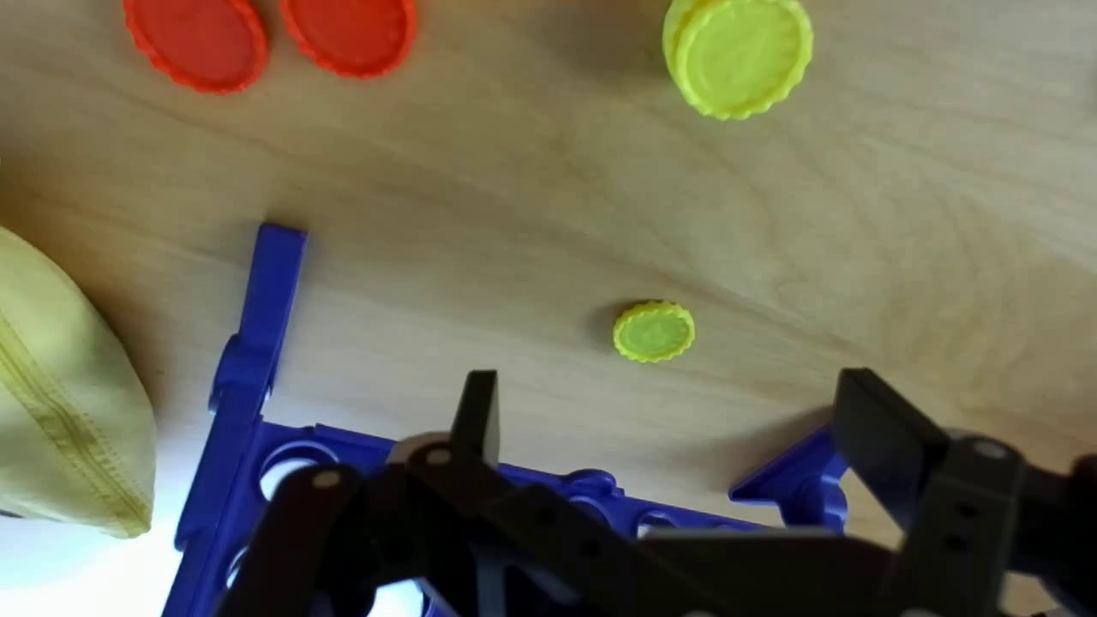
Grasp planning: width of the lone round yellow plastic disc?
Answer:
around 3.3 cm
What distance is there between the lone round yellow plastic disc at (x=653, y=332) and the pale-yellow pouch at (x=74, y=394)?
Answer:
around 22.0 cm
